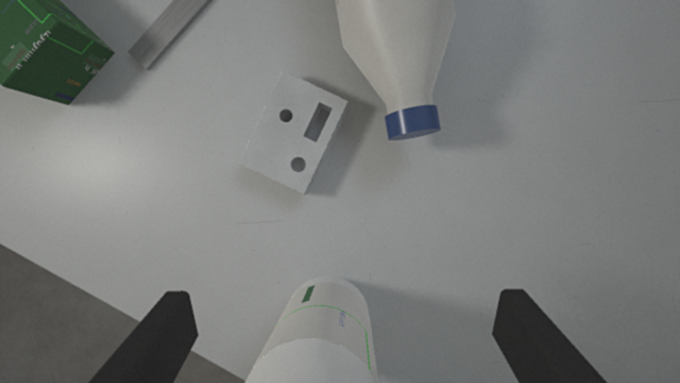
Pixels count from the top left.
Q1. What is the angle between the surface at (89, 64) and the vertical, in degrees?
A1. 0

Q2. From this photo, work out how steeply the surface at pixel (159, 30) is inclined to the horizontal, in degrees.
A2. 0

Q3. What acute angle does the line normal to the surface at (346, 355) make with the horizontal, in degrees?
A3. 0

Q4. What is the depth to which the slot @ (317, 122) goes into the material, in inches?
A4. 0.6

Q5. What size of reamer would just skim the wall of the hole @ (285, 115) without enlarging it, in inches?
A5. 0.3

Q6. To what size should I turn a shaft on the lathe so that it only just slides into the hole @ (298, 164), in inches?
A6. 0.4

